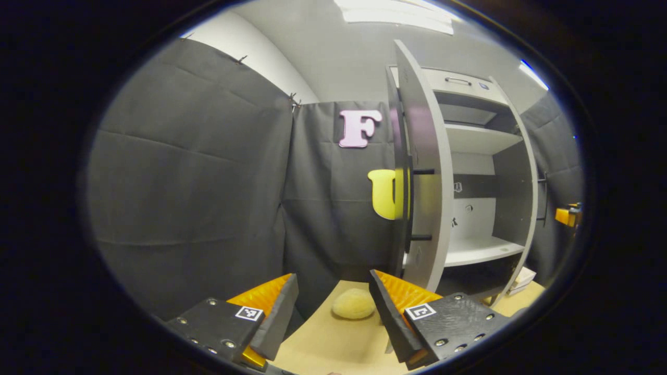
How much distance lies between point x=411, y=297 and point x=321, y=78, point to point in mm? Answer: 3149 mm
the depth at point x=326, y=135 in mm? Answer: 1094 mm
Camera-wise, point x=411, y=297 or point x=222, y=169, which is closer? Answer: point x=411, y=297
